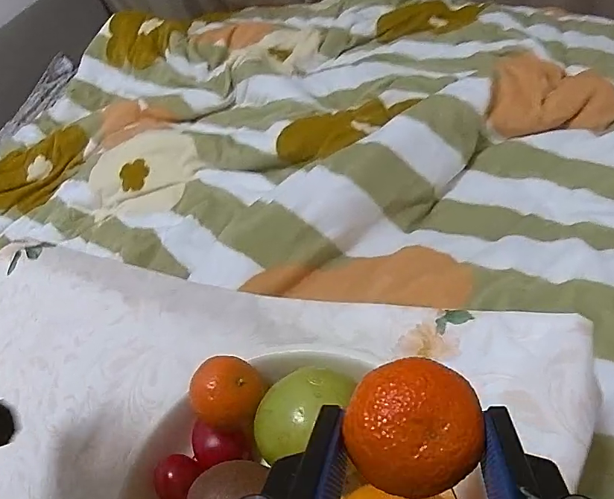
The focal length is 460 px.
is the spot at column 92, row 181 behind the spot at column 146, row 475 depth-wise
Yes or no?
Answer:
yes
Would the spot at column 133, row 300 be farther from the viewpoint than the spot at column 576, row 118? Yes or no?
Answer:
no
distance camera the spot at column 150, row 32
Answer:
103 cm
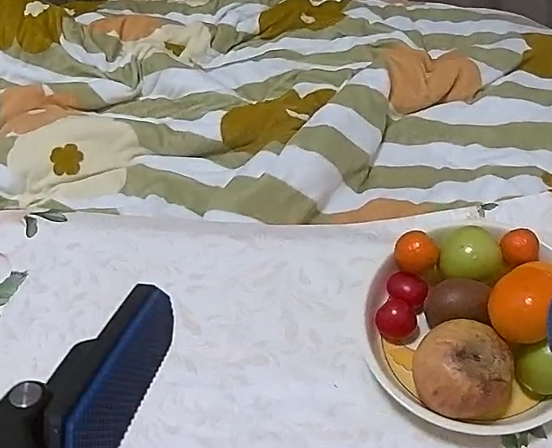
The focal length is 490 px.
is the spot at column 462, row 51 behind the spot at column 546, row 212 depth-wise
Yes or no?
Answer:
yes
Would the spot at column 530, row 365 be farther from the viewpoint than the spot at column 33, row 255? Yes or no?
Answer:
no
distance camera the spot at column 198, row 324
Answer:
41 cm
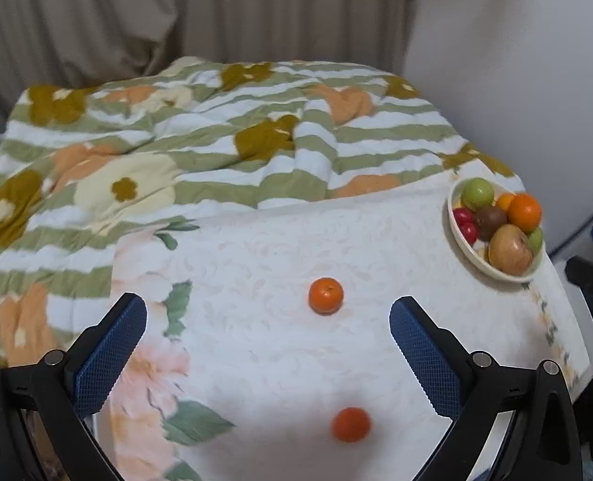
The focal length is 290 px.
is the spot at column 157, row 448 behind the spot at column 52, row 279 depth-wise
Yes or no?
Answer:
no
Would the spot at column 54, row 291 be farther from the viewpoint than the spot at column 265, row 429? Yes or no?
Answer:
yes
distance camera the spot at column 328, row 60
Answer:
126 cm
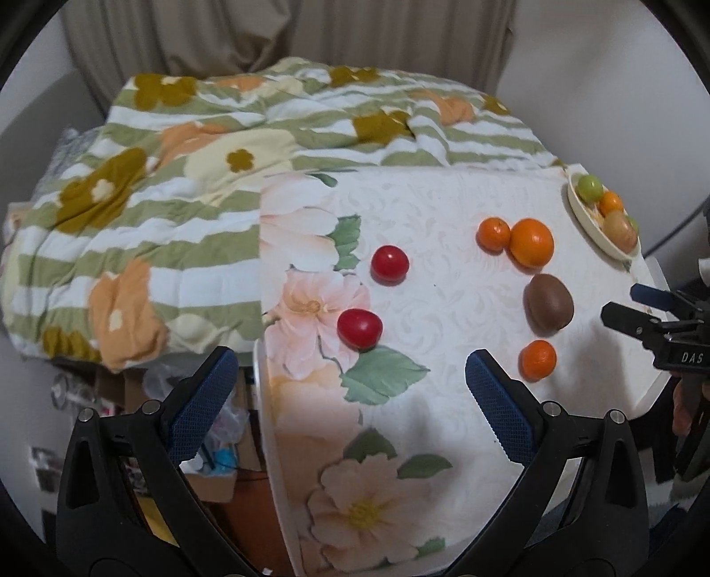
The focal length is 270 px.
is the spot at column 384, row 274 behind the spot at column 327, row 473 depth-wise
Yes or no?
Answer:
yes
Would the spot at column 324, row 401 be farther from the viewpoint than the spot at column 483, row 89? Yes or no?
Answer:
no
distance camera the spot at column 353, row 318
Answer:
20 cm
